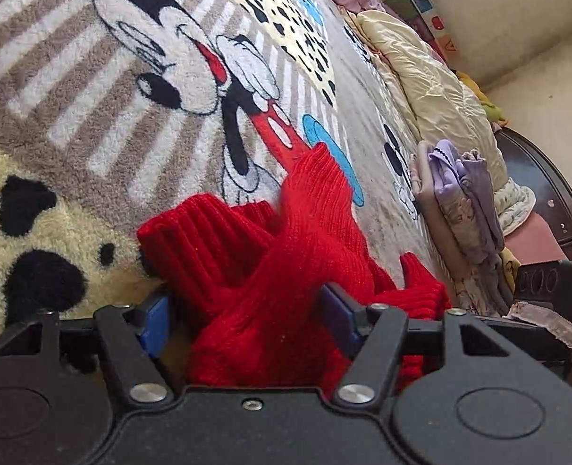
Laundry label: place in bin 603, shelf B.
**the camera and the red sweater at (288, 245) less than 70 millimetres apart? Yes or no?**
no

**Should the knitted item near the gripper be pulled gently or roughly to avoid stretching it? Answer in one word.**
Gently

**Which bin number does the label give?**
The label gives bin 603.

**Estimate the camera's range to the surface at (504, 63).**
1708 millimetres

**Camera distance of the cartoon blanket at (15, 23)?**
110 millimetres

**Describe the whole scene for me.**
A crumpled red ribbed knit item lies between the gripper's fingers on a soft blanket printed with a cartoon mouse, stripes and dark spots. Behind it, to the right, are a stack of folded cloth and a puffy cream-coloured bundle.

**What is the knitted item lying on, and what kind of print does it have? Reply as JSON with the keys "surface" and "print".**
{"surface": "blanket", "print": "cartoon"}

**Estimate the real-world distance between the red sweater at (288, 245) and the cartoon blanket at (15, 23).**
176 millimetres

